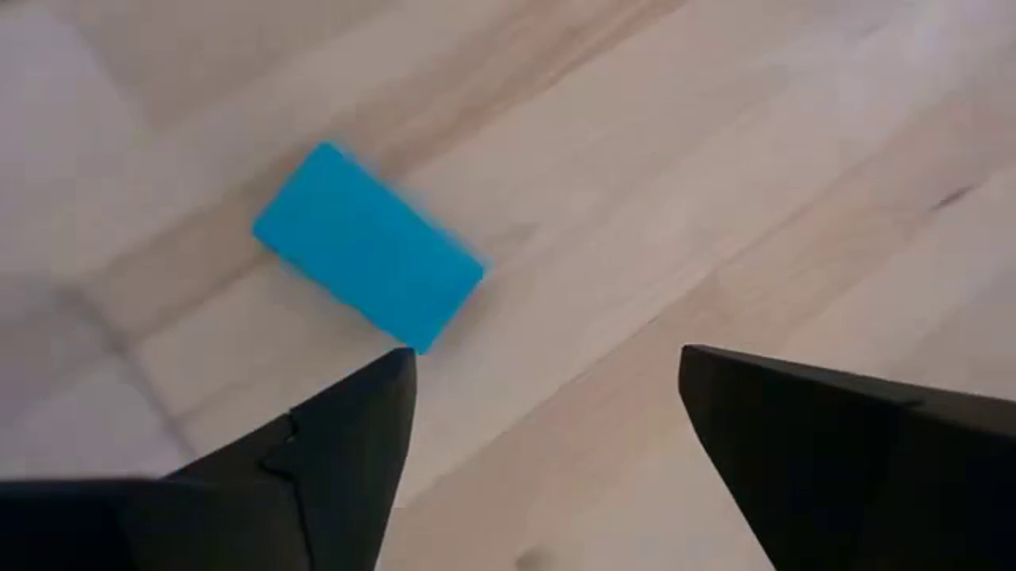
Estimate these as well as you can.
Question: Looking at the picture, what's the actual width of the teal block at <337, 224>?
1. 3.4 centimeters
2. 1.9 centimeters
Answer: 1. 3.4 centimeters

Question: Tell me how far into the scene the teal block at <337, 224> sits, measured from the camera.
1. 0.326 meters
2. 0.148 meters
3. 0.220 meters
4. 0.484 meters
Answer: 2. 0.148 meters

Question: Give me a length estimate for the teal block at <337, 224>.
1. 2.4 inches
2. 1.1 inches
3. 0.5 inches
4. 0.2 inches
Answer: 1. 2.4 inches

